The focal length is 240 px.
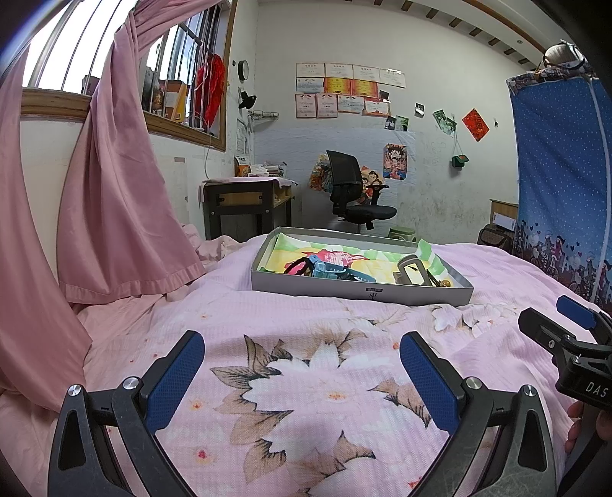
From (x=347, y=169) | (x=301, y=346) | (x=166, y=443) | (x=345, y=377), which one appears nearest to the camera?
(x=166, y=443)

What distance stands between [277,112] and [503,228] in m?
2.26

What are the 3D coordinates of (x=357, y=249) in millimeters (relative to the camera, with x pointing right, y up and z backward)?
(124, 38, -526)

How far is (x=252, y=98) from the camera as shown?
150.2 cm

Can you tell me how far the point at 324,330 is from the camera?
194mm

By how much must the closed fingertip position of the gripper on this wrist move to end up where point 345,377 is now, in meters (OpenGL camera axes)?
(0.033, -0.049, -0.030)

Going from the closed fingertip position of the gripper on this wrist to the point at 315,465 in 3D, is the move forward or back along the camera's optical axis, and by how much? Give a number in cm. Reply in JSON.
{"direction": "back", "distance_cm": 3.4}

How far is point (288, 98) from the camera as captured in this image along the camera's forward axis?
1916 mm

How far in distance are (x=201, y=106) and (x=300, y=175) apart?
128.7cm

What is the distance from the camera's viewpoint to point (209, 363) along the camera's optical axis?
16.8cm

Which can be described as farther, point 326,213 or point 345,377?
point 326,213

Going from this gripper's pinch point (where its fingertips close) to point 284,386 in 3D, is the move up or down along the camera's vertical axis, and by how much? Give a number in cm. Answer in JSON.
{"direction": "down", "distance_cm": 5.0}

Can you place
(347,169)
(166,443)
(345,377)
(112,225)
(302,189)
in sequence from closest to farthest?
(166,443), (345,377), (112,225), (347,169), (302,189)

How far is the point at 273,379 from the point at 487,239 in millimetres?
1798

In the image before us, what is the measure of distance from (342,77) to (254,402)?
8.704 feet

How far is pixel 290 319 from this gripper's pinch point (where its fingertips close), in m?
0.12

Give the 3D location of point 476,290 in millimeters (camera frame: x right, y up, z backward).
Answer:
(331, -46, -358)

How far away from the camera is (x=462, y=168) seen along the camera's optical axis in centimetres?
200.9

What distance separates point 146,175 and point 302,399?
65.1 centimetres

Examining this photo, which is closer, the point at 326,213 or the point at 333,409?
the point at 333,409

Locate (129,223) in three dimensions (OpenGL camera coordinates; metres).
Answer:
(-0.408, 0.102, -0.439)

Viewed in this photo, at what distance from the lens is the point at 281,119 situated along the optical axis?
2.00 meters

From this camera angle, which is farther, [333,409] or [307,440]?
[333,409]

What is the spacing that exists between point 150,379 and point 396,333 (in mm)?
234

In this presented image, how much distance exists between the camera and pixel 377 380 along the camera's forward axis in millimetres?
155

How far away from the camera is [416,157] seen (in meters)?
2.04

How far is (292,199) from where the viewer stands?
2.27 m
